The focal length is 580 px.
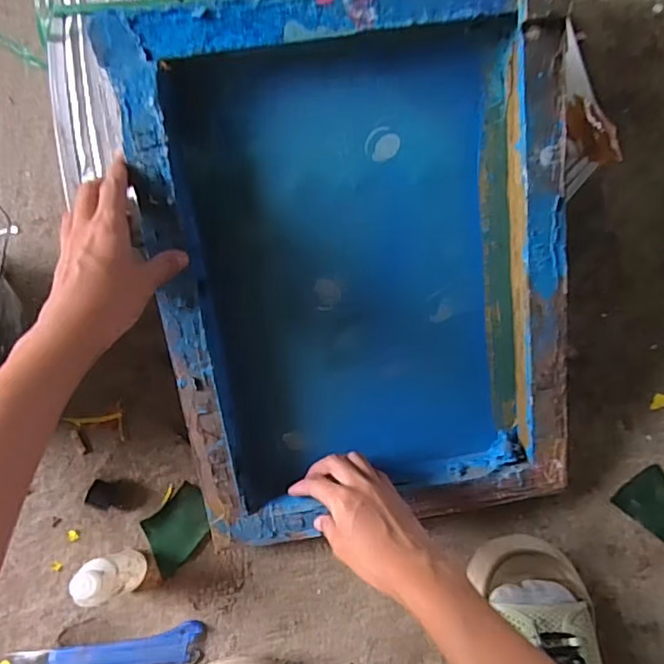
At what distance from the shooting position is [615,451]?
0.533m

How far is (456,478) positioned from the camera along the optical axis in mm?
491

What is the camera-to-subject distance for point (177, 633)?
1.591 feet

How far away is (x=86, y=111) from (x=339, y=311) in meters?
0.252

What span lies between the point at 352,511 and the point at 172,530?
191mm

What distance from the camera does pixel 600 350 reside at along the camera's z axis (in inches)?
22.02

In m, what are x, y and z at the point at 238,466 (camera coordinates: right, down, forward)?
(-0.079, 0.113, 0.483)

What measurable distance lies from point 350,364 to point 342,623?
0.231 meters

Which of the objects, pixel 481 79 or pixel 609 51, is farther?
pixel 609 51

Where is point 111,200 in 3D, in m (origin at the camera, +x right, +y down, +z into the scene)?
(-0.141, -0.083, 0.377)

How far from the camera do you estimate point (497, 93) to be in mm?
442

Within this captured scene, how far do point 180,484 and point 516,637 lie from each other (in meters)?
0.321

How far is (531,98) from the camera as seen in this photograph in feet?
1.368

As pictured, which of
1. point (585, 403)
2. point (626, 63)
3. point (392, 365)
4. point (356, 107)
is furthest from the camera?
point (626, 63)

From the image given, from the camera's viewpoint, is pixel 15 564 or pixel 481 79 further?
pixel 15 564

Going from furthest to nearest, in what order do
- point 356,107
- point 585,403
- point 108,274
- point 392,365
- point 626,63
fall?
1. point 626,63
2. point 585,403
3. point 392,365
4. point 356,107
5. point 108,274

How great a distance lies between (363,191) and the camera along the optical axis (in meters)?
0.452

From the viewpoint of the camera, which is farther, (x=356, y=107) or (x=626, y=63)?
(x=626, y=63)

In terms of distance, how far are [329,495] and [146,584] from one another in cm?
20.5

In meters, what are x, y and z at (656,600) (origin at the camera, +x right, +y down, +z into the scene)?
(0.289, 0.239, 0.507)

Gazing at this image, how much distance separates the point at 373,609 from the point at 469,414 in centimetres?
19.3

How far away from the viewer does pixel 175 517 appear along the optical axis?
515 millimetres

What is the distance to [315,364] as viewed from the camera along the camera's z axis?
1.588 ft
